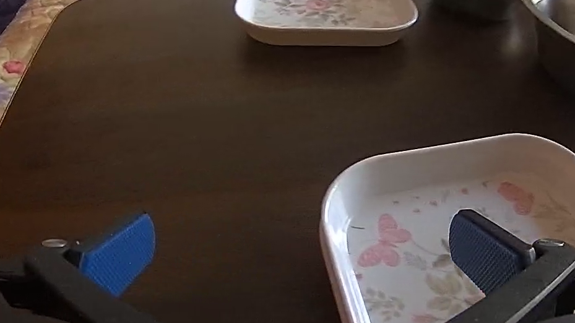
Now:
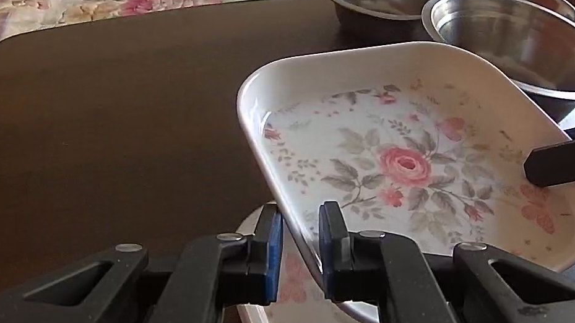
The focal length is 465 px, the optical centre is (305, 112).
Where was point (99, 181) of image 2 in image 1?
[178, 133]
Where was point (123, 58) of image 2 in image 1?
[208, 18]
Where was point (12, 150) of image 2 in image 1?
[86, 100]
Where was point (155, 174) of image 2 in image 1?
[238, 129]
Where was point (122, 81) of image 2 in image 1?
[207, 39]
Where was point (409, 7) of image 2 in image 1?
out of view
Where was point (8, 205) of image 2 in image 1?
[77, 152]
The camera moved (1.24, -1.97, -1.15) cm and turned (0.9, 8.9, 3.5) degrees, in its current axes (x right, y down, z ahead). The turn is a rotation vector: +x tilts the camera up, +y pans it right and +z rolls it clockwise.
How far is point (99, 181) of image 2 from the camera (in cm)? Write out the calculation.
In image 1: (178, 133)
Lens distortion: too large to triangulate
Depth ≈ 25.9 cm
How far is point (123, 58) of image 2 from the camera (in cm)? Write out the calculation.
In image 1: (208, 18)
Lens distortion: too large to triangulate
Depth ≈ 37.0 cm
